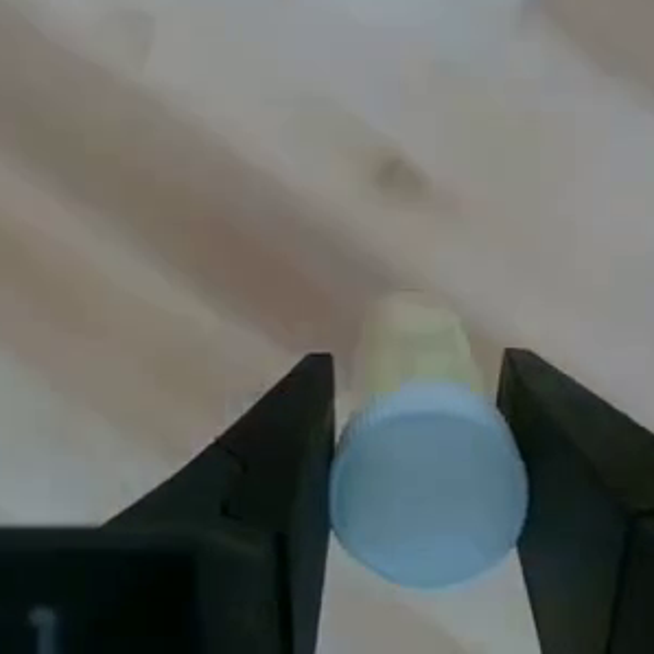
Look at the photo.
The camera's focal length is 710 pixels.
**Question:** In this picture, how far from the camera is the white cap?
**Answer:** 9 cm

**Question:** Let me know whether the white cap exceeds 5 cm in width. Reply YES or NO.
**Answer:** NO

